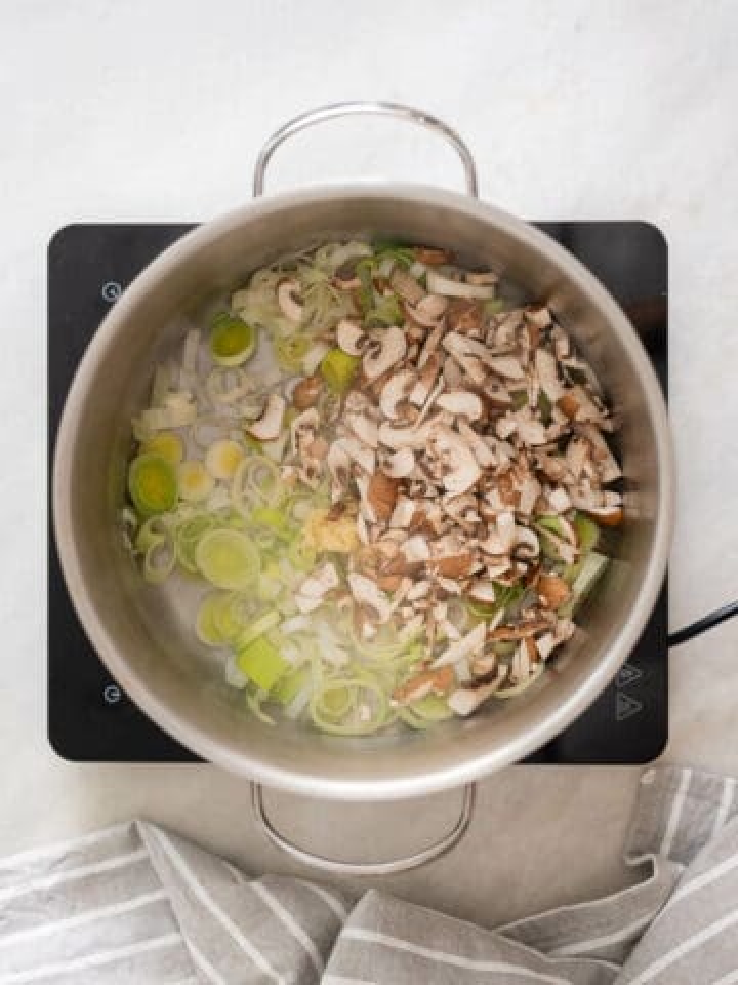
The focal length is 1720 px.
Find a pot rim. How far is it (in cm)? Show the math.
Pixel: (452, 770)
Edges: (212, 222), (501, 764)
Span in the image = sqrt((501 - 212)**2 + (764 - 222)**2) = 614 px
Actual span ~ 25.1 cm
Depth = focal length * actual span / span in the image = 1720 * 25.1 / 614 = 70.3 cm
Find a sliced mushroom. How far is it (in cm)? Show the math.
Pixel: (454, 460)
Edges: (437, 425), (468, 489)
Span in the image = sqrt((468 - 437)**2 + (489 - 425)**2) = 71 px
Actual span ~ 3.2 cm
Depth = focal length * actual span / span in the image = 1720 * 3.2 / 71 = 77.5 cm
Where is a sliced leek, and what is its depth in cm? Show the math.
Pixel: (228, 559)
Edges: (199, 540), (255, 579)
Span in the image = sqrt((255 - 199)**2 + (579 - 540)**2) = 68 px
Actual span ~ 3.1 cm
Depth = focal length * actual span / span in the image = 1720 * 3.1 / 68 = 78.4 cm
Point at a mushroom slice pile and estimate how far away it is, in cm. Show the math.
Pixel: (466, 479)
Edges: (445, 253), (486, 696)
Span in the image = sqrt((486 - 445)**2 + (696 - 253)**2) = 445 px
Actual span ~ 20.3 cm
Depth = focal length * actual span / span in the image = 1720 * 20.3 / 445 = 78.5 cm
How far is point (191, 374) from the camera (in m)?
0.806
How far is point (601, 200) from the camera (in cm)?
82.1
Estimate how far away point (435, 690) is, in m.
0.792
